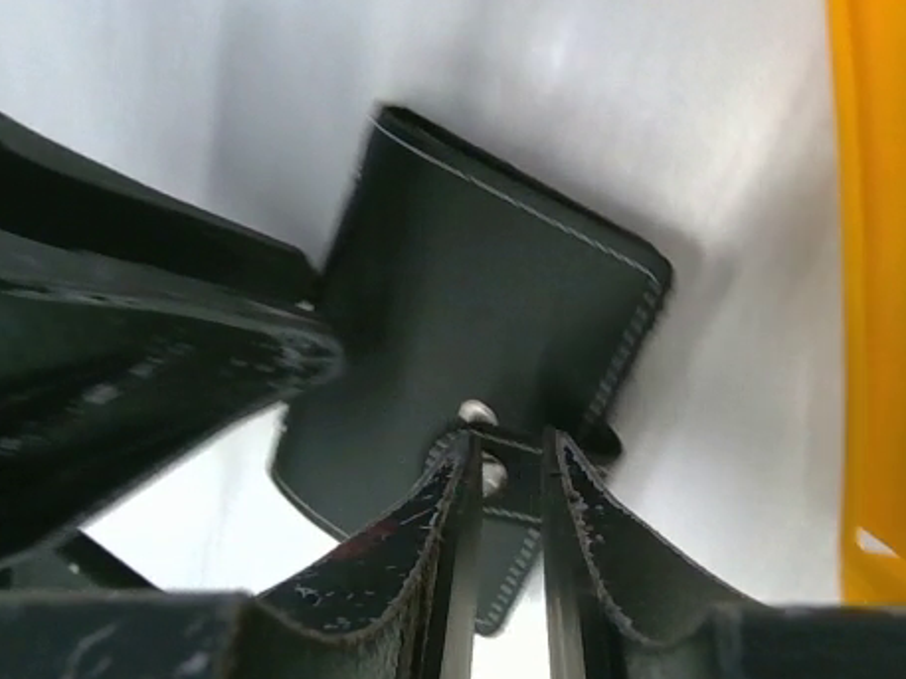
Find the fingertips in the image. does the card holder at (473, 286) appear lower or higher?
higher

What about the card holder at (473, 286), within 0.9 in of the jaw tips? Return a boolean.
false

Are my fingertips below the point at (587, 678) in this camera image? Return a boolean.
false

